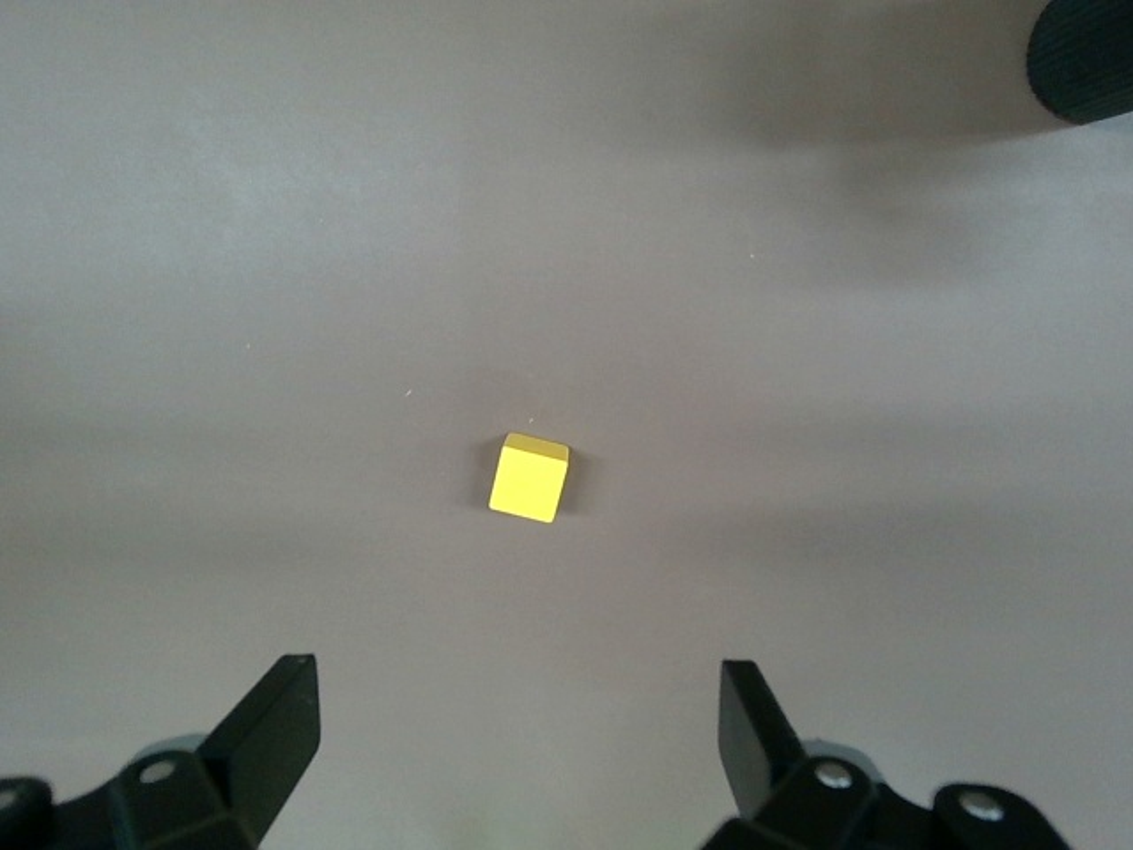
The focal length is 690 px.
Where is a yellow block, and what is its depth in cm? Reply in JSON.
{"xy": [531, 477], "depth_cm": 50.8}
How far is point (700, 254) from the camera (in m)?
0.52
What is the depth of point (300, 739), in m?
0.14
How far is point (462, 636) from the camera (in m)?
0.59
